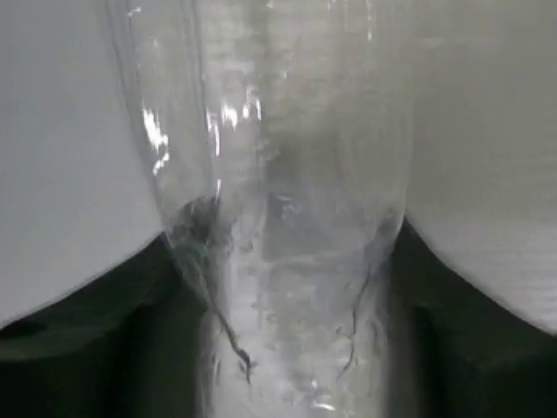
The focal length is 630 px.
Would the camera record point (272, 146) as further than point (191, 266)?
Yes

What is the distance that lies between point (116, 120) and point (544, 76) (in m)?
0.110

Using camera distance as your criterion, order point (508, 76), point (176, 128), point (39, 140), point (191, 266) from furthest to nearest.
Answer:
point (39, 140) → point (176, 128) → point (508, 76) → point (191, 266)

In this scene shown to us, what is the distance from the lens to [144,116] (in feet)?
0.531

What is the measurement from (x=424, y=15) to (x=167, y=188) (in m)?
0.079

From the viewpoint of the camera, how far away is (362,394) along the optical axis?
0.181 meters

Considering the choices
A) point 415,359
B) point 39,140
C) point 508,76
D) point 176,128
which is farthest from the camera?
point 39,140

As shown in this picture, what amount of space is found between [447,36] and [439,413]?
0.100 meters

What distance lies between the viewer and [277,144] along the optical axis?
150mm

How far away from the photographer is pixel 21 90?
0.176m

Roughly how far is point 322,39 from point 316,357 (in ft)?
0.280

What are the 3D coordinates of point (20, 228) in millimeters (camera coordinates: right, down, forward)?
(-76, 5, 194)

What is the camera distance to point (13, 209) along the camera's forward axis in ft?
0.628

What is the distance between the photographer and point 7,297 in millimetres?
205

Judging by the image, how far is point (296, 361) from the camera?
0.174 m

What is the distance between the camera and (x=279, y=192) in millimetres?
156

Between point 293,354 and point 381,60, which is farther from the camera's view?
point 293,354

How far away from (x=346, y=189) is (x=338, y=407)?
0.066 m

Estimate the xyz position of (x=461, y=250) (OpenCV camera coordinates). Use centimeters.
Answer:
(4.6, 1.0, 15.8)

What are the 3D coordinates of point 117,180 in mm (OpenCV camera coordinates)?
(-44, -8, 178)

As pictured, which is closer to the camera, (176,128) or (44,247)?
(176,128)

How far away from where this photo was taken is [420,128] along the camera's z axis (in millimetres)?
146

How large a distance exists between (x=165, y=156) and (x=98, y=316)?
0.277 ft
